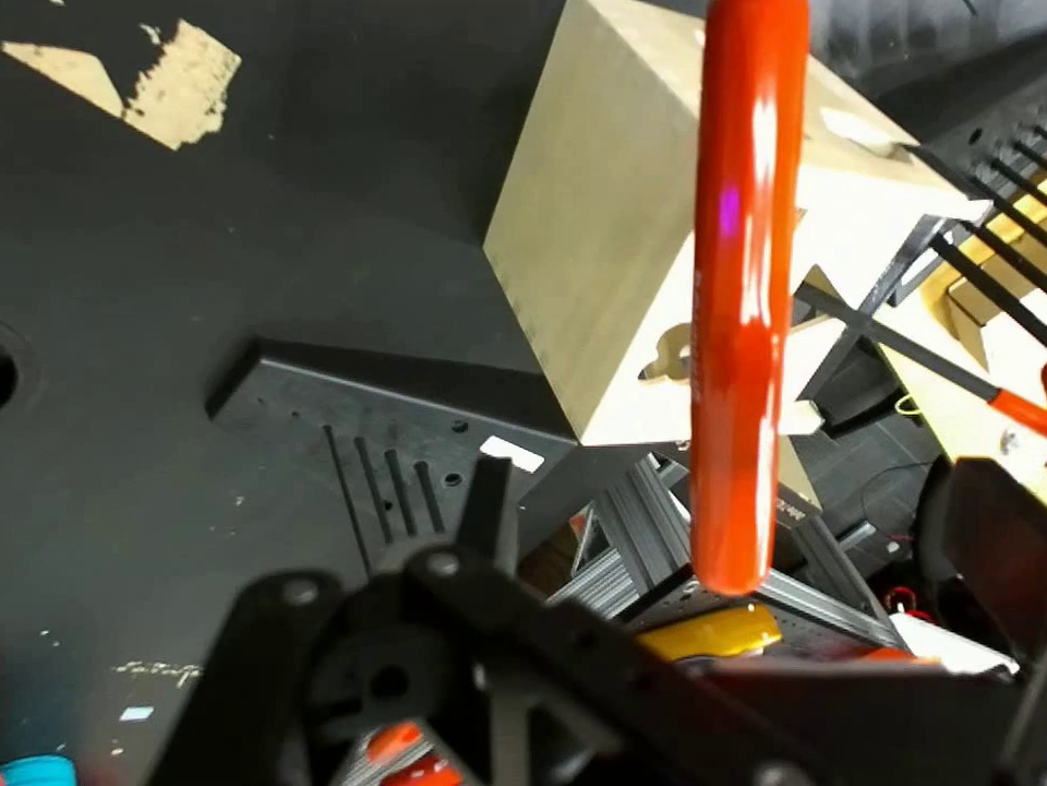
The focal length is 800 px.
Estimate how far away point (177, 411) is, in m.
0.43
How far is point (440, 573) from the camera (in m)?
0.11
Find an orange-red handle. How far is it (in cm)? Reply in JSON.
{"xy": [739, 325], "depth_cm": 14.5}
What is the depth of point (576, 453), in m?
0.61
